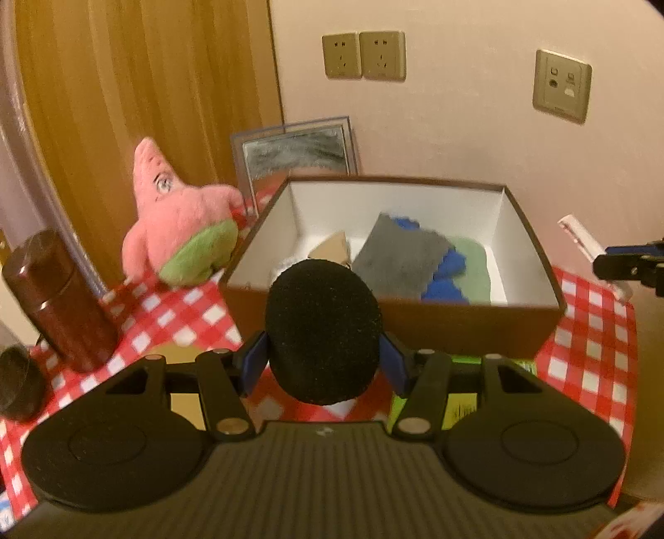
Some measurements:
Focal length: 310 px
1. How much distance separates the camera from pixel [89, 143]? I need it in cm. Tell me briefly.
Pixel [89, 143] appears at a camera distance of 36.0 cm.
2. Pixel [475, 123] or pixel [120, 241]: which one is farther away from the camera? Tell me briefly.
As for pixel [475, 123] and pixel [120, 241], the farther away is pixel [120, 241].
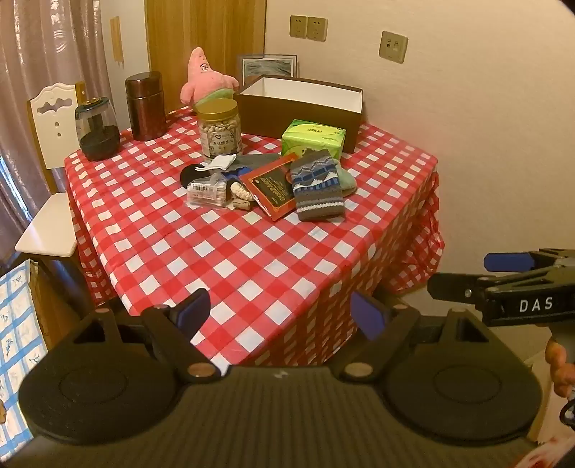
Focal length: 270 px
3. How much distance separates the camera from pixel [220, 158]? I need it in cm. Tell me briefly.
Pixel [220, 158] appears at a camera distance of 53.6 cm.
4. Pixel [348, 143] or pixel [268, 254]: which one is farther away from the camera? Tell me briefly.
As for pixel [348, 143] and pixel [268, 254], the farther away is pixel [348, 143].
